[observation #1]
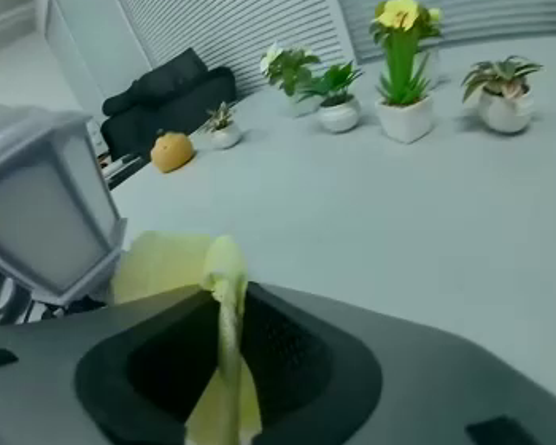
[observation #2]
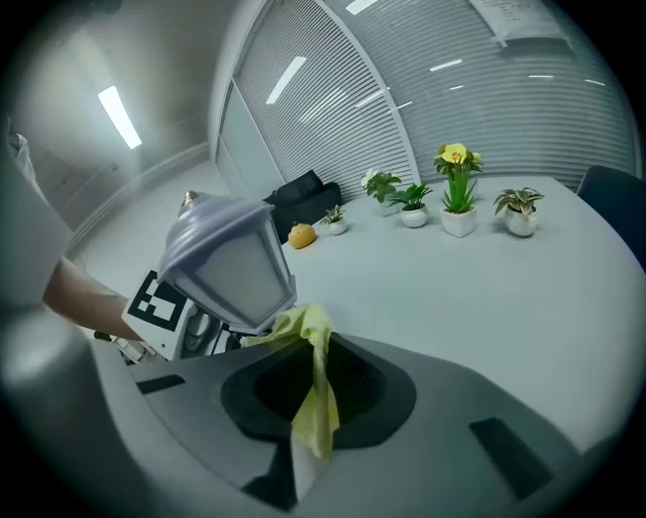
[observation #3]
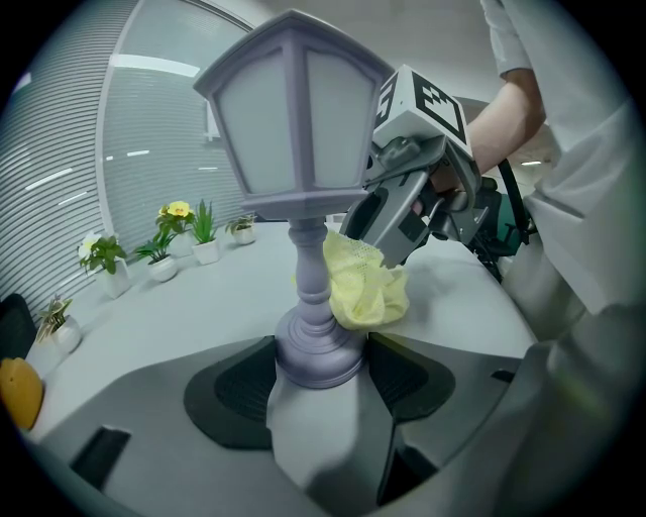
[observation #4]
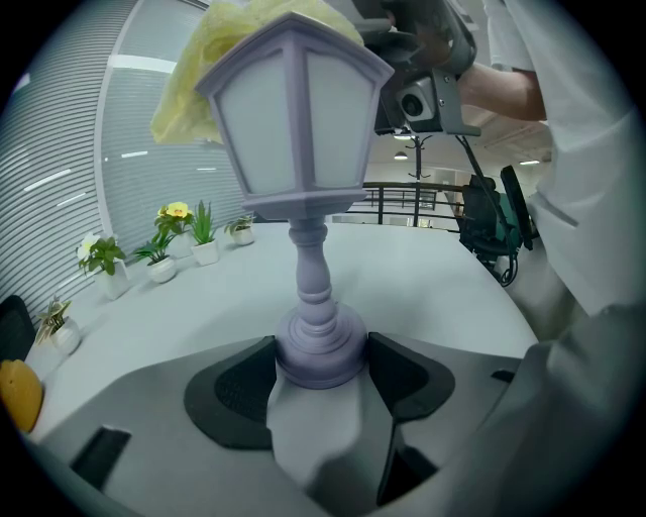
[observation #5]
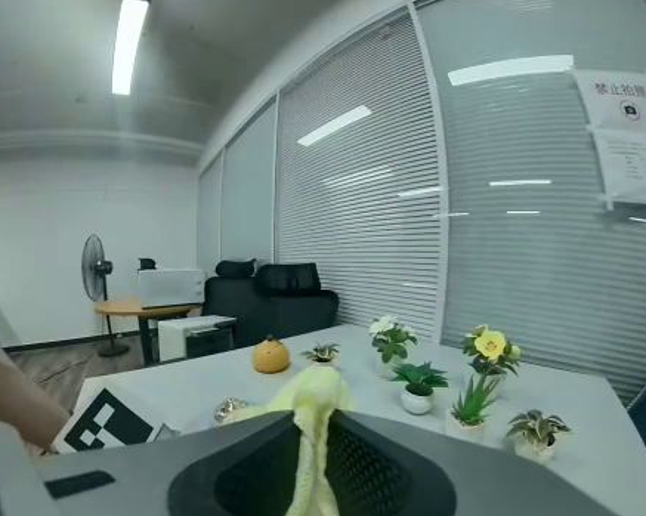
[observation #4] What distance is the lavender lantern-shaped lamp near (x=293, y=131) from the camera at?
It's about 3.3 cm away.
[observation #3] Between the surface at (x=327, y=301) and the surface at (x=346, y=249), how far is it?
Around 3.6 cm.
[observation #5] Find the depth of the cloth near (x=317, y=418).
About 8.8 cm.
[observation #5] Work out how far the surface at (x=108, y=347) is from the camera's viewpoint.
The depth is 193.1 cm.
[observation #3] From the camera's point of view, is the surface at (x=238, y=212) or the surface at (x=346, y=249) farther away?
The surface at (x=238, y=212) is more distant.
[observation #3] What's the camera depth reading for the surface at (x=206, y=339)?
Approximately 11.7 cm.
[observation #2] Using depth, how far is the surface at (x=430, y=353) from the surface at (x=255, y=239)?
Roughly 17.6 cm in a straight line.
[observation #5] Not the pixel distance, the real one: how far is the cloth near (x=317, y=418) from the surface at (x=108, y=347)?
The distance is about 338.2 cm.
